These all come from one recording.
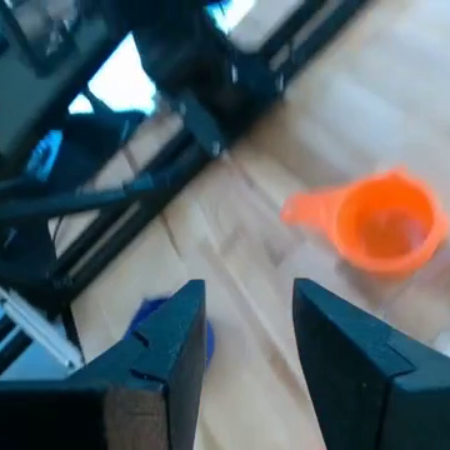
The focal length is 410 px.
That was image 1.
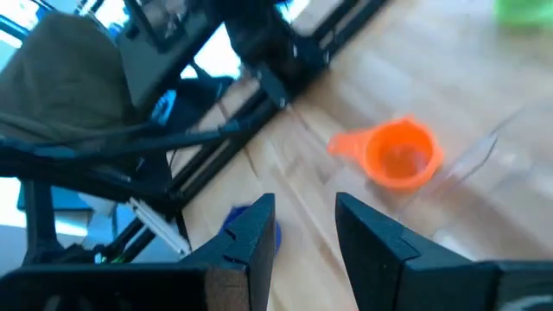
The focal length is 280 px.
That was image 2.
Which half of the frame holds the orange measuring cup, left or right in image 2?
Right

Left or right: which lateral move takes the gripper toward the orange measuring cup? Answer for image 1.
Right

